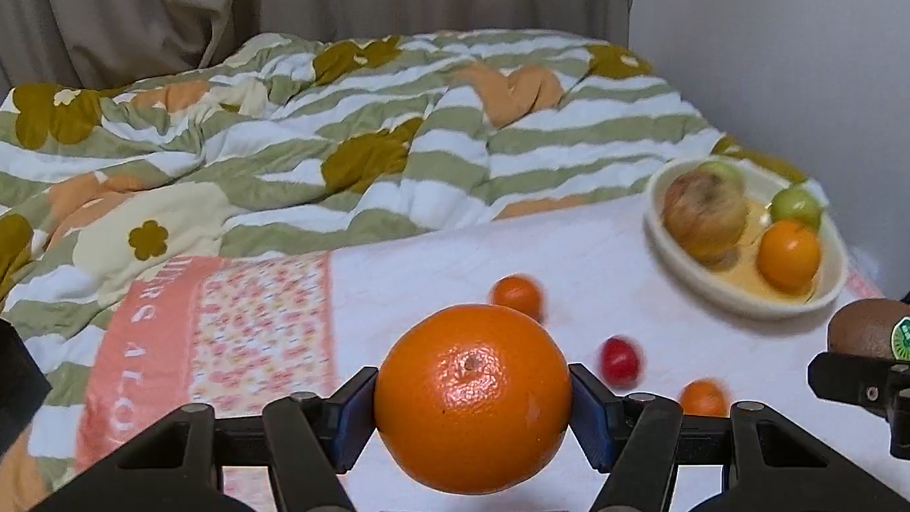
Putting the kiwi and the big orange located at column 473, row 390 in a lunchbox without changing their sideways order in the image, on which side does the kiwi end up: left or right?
right
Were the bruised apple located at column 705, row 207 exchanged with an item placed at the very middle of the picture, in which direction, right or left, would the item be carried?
right
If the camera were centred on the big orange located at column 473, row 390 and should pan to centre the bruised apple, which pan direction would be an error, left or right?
left
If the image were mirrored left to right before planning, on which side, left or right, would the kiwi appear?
left
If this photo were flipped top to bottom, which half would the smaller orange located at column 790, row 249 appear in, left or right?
right
